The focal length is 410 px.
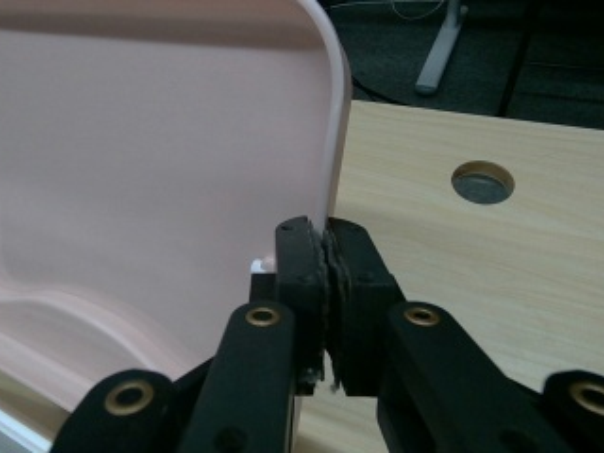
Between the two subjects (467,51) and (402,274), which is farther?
(467,51)

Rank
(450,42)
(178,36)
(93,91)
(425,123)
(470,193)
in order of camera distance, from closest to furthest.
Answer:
(178,36), (93,91), (470,193), (425,123), (450,42)

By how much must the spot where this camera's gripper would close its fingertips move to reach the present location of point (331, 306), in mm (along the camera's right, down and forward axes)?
(3, 10, -29)

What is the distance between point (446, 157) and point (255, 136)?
27.9 cm

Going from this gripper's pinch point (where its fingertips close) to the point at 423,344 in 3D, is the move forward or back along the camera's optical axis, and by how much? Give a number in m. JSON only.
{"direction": "back", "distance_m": 0.048}

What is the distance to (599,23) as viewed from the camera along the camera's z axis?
1412 mm

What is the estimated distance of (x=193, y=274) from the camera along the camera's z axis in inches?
6.65

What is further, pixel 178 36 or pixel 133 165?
pixel 133 165

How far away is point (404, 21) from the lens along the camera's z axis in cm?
159.8

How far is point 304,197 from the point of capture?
13.4 cm

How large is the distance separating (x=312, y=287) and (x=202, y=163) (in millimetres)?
97

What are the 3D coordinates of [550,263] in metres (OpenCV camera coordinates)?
(0.179, 0.027, 0.305)

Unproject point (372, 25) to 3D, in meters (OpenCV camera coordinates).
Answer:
(0.275, -0.787, 1.616)

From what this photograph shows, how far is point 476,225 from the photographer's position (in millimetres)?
332

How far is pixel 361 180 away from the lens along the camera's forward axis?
0.375 m

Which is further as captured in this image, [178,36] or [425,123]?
[425,123]

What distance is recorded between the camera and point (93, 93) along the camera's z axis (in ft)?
0.561

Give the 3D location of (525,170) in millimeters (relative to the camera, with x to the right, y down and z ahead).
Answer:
(189, -47, 356)

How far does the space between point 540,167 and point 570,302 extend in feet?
0.410

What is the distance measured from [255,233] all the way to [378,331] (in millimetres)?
82

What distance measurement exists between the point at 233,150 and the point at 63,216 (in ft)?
0.326

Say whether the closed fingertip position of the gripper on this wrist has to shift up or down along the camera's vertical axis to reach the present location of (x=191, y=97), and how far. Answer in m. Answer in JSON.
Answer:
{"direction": "up", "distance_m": 0.056}

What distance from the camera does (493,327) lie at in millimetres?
284

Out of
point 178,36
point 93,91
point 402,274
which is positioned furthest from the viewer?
point 402,274

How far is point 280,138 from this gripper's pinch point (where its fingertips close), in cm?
4.3

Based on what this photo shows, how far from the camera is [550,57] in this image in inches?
53.27

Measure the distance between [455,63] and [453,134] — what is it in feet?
3.880
